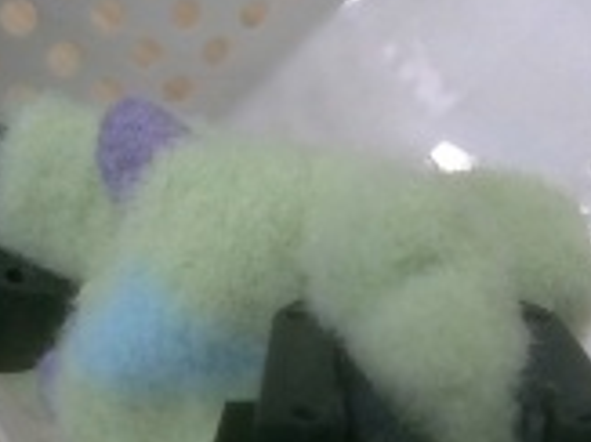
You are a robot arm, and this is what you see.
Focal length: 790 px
What's the distance from my viewpoint to the plush toy near [331, 251]? Measure in centimetres. Roughly is fine. Answer in JSON.
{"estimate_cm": 9}

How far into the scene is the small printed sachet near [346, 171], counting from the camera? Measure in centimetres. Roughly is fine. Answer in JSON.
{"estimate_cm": null}

